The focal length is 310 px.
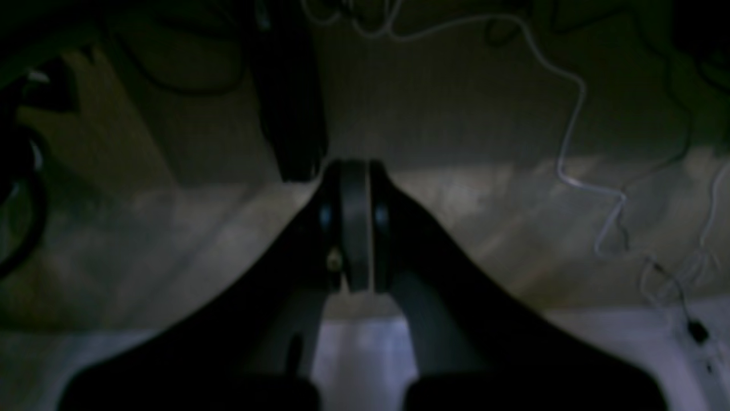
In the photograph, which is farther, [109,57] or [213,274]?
[213,274]

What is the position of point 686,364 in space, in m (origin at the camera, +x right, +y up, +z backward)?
(1.118, -0.552, -1.064)

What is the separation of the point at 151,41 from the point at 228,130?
0.192m

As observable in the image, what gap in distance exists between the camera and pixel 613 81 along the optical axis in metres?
0.604

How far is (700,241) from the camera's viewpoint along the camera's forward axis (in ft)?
3.016

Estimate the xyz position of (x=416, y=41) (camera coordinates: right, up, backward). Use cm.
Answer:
(8.9, 28.7, -54.7)

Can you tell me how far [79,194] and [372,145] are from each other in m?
0.708

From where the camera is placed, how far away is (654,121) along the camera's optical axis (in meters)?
0.664

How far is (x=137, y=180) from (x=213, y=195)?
0.167m

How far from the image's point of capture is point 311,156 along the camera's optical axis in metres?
0.654

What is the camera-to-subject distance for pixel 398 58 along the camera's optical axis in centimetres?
56.4

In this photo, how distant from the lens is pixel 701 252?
3.117ft

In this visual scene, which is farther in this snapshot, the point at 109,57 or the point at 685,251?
the point at 685,251

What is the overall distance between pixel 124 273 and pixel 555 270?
4.296ft

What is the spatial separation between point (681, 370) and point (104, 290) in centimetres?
193.4

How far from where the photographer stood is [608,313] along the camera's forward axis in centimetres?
115.7

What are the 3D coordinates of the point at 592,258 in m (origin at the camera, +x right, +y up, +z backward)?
(0.693, -0.162, -0.949)

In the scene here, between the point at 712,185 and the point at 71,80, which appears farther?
the point at 712,185

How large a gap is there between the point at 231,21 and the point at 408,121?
0.362 metres

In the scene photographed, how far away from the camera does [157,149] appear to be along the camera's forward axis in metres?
0.674

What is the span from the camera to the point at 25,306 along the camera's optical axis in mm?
1005
